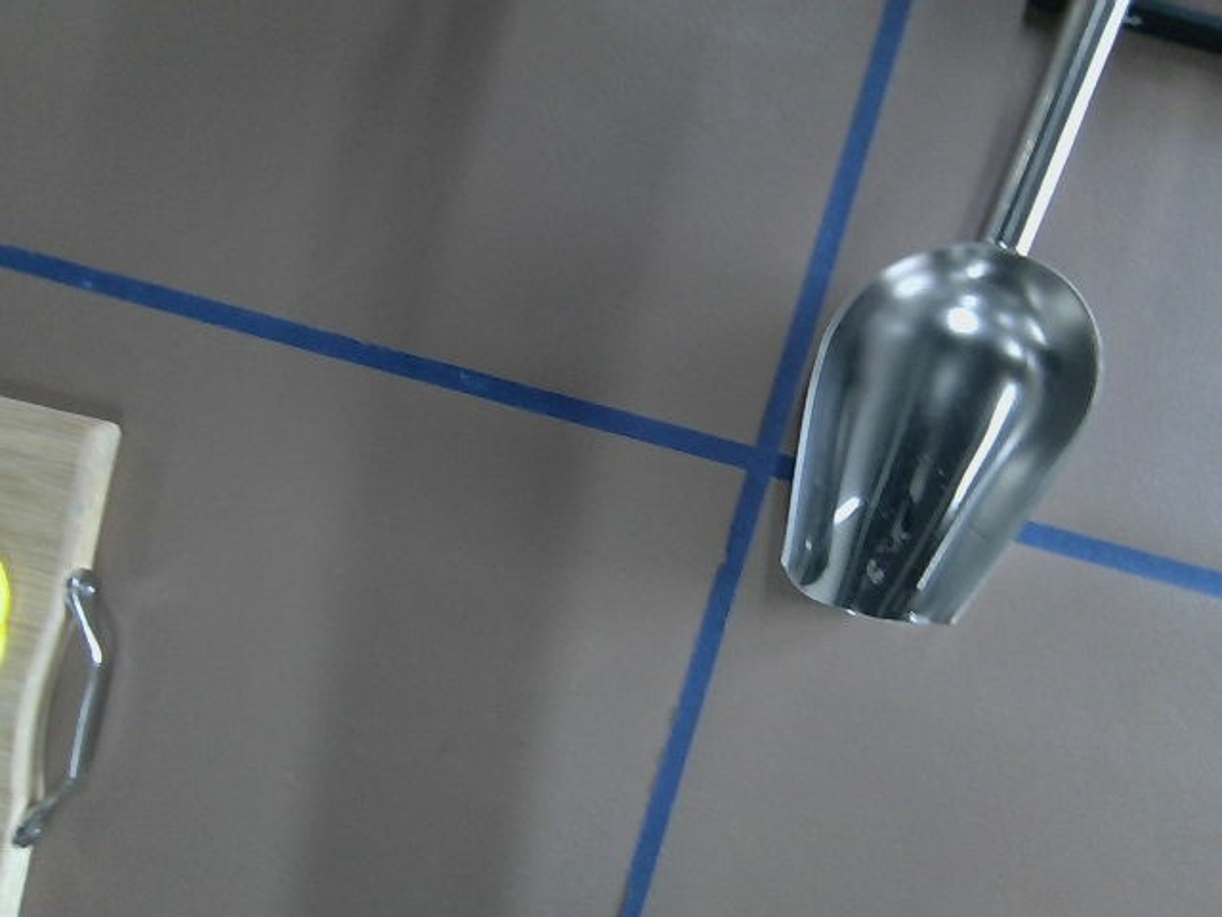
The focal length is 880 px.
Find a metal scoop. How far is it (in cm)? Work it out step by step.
Location: (957, 373)
Edges: (900, 261), (1099, 372)
Apparent span = sqrt((1099 - 900)^2 + (372 - 261)^2) = 228 px
Real span ≈ 7.9 cm
Depth = focal length * real span / apparent span = 880 * 7.9 / 228 = 30.5 cm
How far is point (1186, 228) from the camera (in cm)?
34.7
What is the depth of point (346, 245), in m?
0.36
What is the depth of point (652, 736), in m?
0.36
